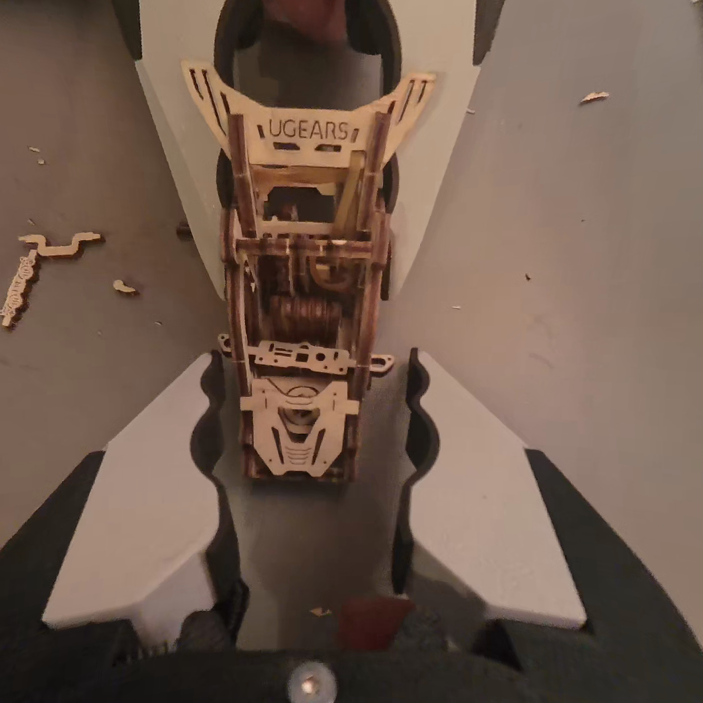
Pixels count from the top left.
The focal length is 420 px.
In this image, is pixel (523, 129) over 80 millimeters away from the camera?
Yes

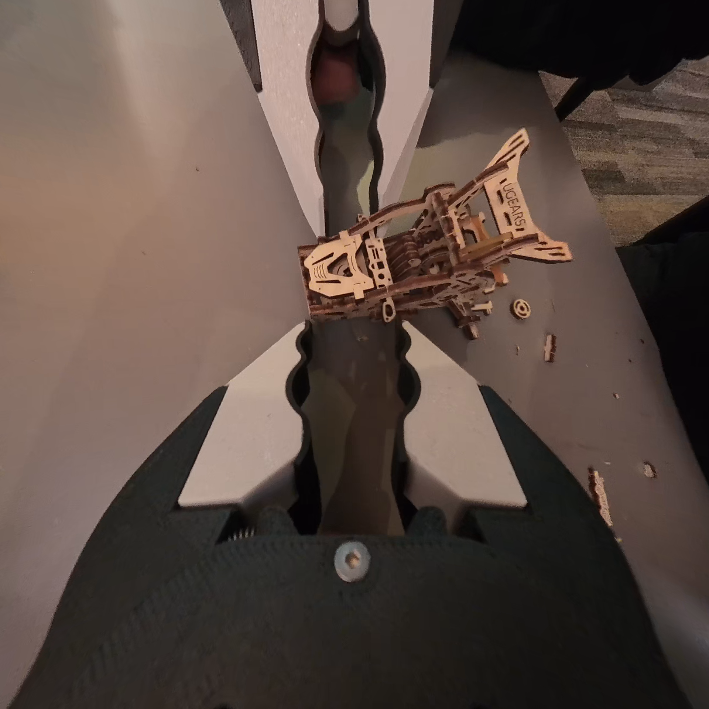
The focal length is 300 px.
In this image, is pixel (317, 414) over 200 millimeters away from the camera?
No

